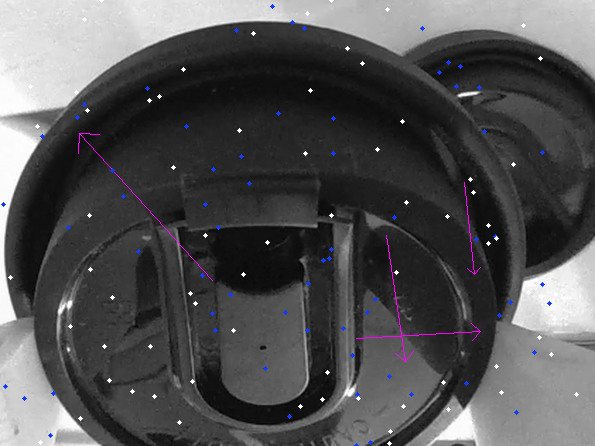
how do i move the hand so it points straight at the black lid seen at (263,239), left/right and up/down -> left 1 mm, up 27 mm
